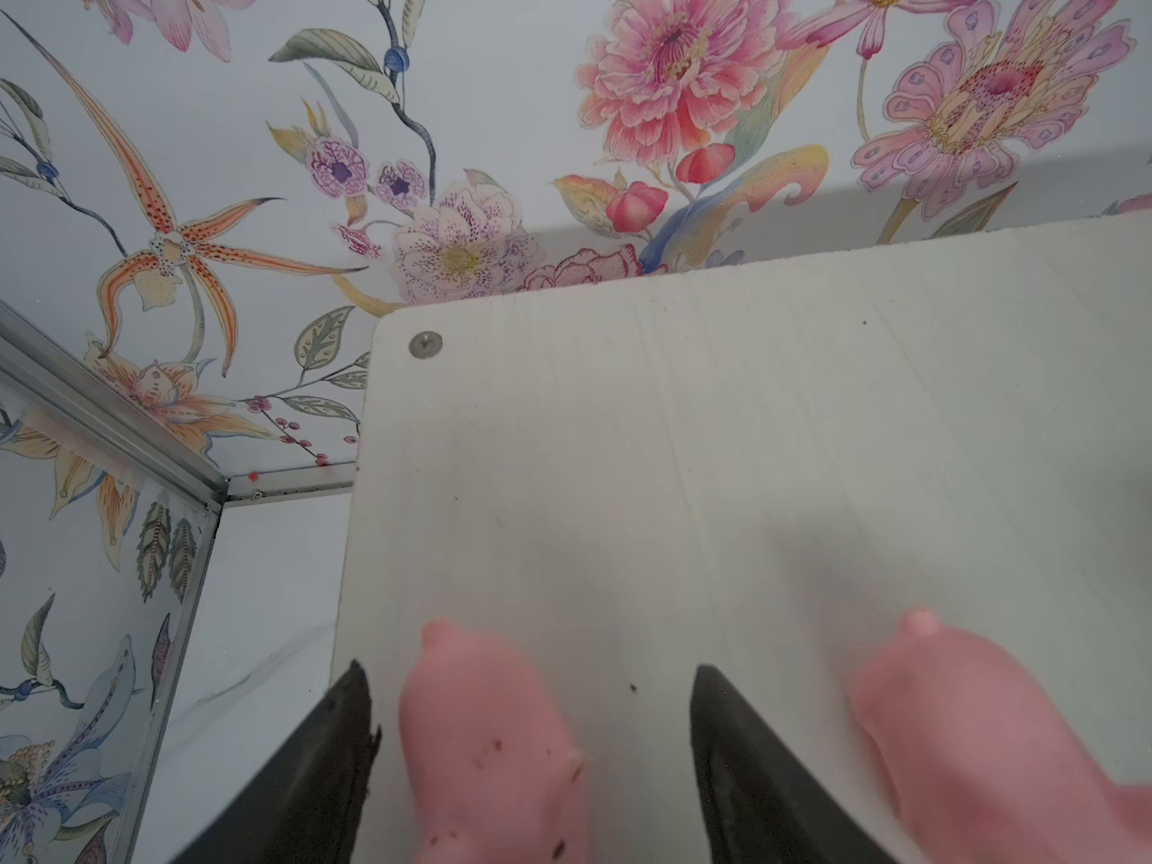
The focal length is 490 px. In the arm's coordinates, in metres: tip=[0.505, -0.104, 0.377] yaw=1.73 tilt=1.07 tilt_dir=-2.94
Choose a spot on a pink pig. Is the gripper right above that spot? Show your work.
Pink pig: at (1001, 793)
Going straight down, the gripper lands at: (538, 705)
Offset right in the image ≈ 0.074 m
Offset up in the image ≈ -0.014 m
Image right, in the arm's axes = (cos(yaw), sin(yaw)) = (cos(1.73), sin(1.73)) = (-0.159, 0.987)
Image up, in the arm's axes = (-sin(yaw), cos(yaw)) = (-0.987, -0.159)
Move = offset right × image right + offset up × image up = 0.074 × (-0.159, 0.987) + (-0.014) × (-0.987, -0.159) = (0.002, 0.075) m
New position = tip + move = (0.505, -0.104) + (0.002, 0.075) = (0.507, -0.029) m
Length of the move = √(0.002² + 0.075²) = 0.075 m
Lined up (within 0.02 m)? 0.075 ≥ 0.02, so no
